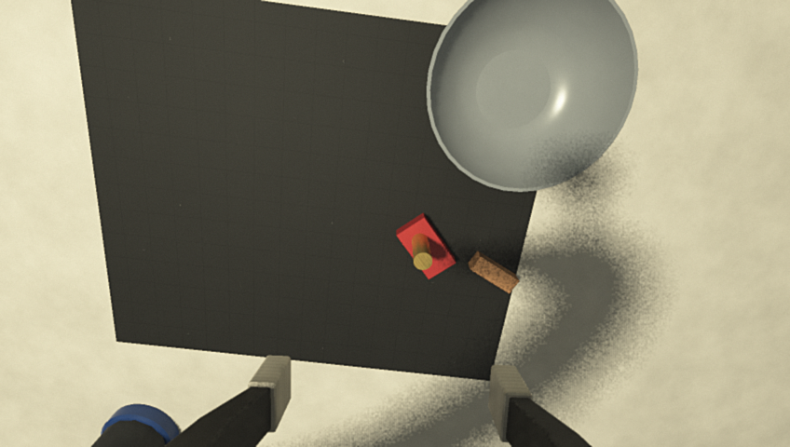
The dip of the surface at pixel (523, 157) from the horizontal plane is 46 deg.
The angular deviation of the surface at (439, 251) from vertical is 89 deg.
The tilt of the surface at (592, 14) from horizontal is 63 deg.
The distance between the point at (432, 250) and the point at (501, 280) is 8 centimeters.
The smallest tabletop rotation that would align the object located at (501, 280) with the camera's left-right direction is 33 deg.
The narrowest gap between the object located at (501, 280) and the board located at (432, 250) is 2 centimeters.
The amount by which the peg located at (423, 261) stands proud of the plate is 5 centimeters.
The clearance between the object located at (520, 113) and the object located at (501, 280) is 9 centimeters.
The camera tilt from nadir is 19 deg.
